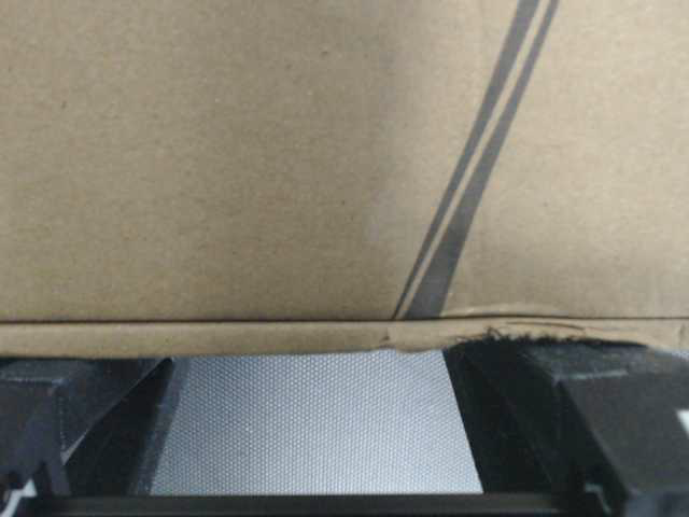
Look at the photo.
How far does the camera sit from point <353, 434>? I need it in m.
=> 0.165 m
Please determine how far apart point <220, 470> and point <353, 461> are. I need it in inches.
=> 1.4 in
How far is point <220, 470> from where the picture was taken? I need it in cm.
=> 17.6 cm
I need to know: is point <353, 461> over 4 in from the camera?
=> Yes
